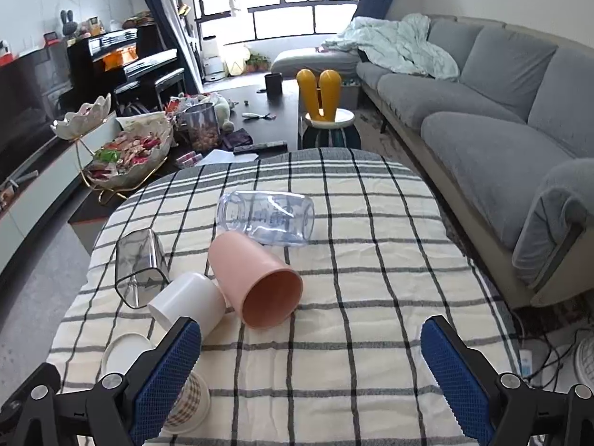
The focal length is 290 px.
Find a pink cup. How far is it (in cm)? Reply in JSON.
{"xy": [267, 297], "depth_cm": 30.7}
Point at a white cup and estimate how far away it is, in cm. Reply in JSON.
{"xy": [193, 297], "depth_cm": 25.9}
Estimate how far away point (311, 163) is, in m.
0.53
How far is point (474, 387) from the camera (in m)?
0.07
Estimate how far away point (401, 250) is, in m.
0.36
